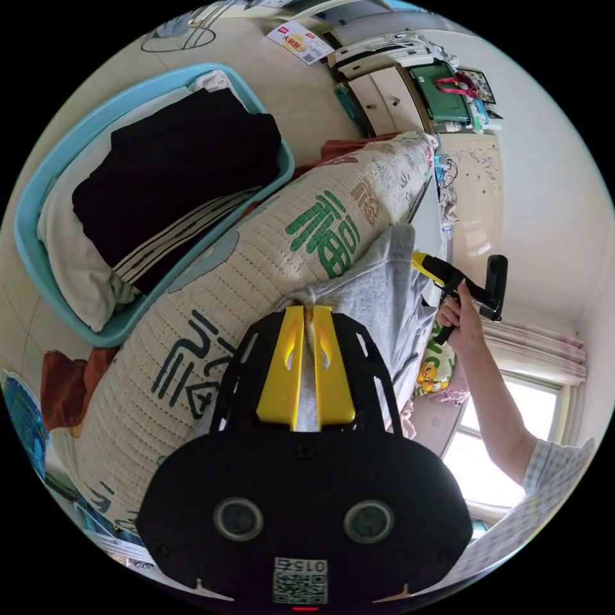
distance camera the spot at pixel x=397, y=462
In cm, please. Approximately 3.9 cm.
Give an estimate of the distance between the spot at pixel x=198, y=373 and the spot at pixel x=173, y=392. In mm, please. 27 mm
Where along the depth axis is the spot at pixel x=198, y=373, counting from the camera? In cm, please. Approximately 12.0 cm.
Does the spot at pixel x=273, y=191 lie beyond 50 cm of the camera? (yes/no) No
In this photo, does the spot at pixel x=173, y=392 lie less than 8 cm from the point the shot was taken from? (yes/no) No
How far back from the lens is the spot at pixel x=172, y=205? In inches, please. Depth: 8.5 in.
